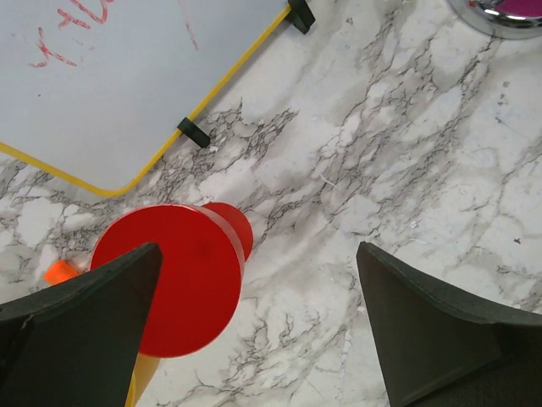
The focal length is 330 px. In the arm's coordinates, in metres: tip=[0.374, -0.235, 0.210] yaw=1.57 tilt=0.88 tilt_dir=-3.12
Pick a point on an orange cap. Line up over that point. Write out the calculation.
Orange cap: pixel (61, 271)
Spot straight below the gripper: (271, 227)
Offset right in the image ≈ -0.215 m
Offset up in the image ≈ -0.045 m
Image right, in the arm's axes = (cos(yaw), sin(yaw)) = (cos(1.57), sin(1.57)) = (0.001, 1.000)
Image up, in the arm's axes = (-sin(yaw), cos(yaw)) = (-1.000, 0.001)
Move = offset right · image right + offset up · image up = -0.215 · (0.001, 1.000) + (-0.045) · (-1.000, 0.001) = (0.045, -0.215) m
New position = tip + move = (0.374, -0.235) + (0.045, -0.215) = (0.419, -0.450) m
Length of the move = √(0.045² + (-0.215)²) = 0.220 m
Lined up before moving (within 0.02 m)? 0.220 ≥ 0.02, so no
